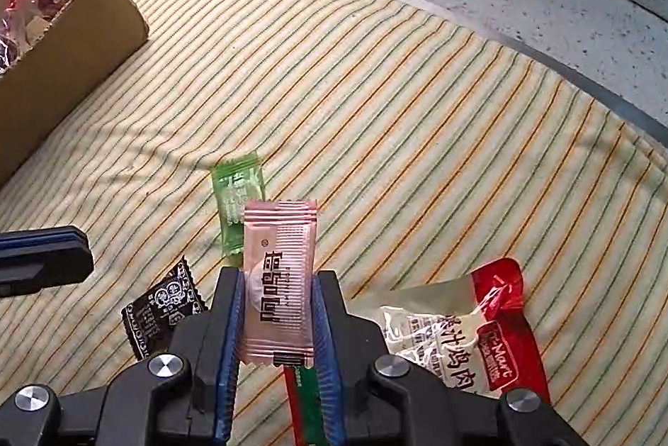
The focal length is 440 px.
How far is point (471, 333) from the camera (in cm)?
13.4
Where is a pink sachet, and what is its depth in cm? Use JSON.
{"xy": [279, 232], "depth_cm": 12.4}
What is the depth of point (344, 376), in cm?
7.6
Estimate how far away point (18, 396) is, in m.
0.063
